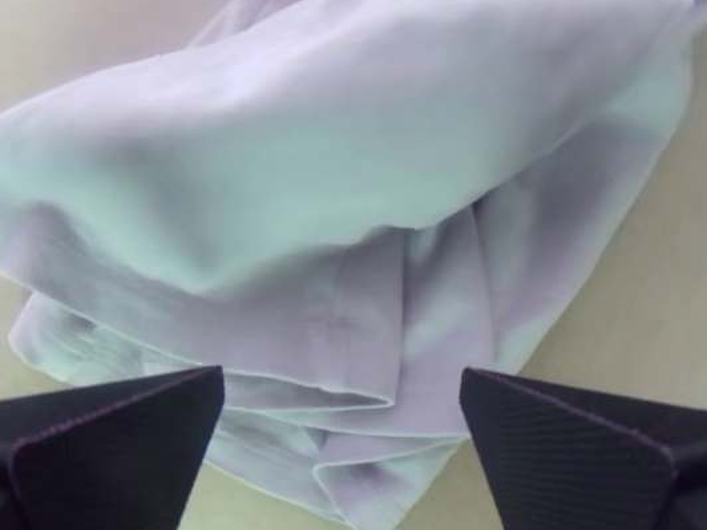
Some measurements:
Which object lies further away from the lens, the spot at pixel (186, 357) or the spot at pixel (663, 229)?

The farther one is the spot at pixel (663, 229).

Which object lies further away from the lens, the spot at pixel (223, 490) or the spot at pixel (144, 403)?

The farther one is the spot at pixel (223, 490).

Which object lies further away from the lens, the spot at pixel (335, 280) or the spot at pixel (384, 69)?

The farther one is the spot at pixel (335, 280).

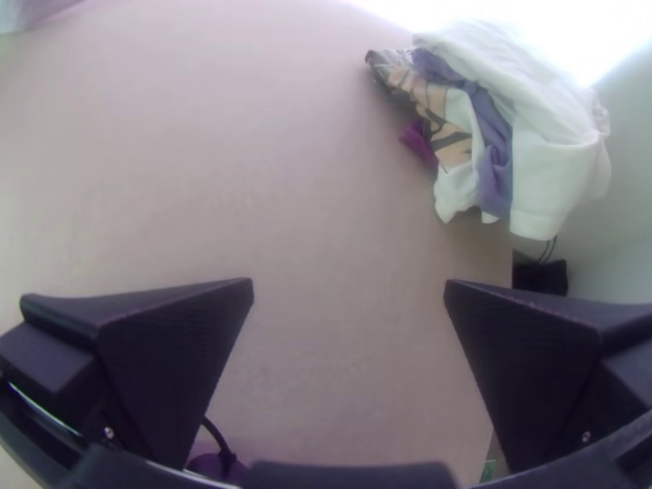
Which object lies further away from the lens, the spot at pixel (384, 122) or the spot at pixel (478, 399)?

The farther one is the spot at pixel (384, 122).

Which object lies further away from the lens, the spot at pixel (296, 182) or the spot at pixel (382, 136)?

The farther one is the spot at pixel (382, 136).

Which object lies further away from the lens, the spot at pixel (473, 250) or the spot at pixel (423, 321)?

The farther one is the spot at pixel (473, 250).

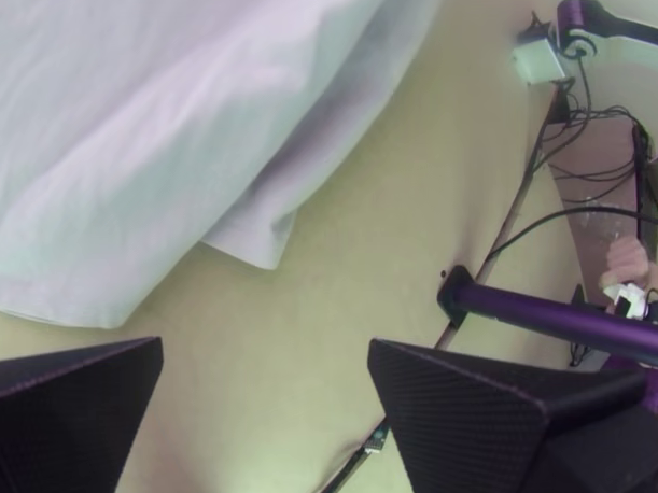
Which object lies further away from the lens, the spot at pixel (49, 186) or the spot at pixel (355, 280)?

The farther one is the spot at pixel (355, 280).

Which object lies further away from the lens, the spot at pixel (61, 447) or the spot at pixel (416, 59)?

The farther one is the spot at pixel (416, 59).

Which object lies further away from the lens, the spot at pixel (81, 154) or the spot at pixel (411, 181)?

The farther one is the spot at pixel (411, 181).

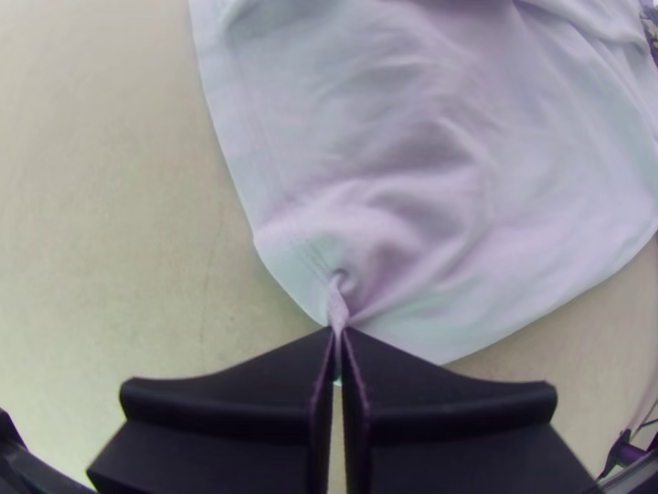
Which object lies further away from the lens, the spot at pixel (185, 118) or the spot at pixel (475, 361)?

The farther one is the spot at pixel (475, 361).

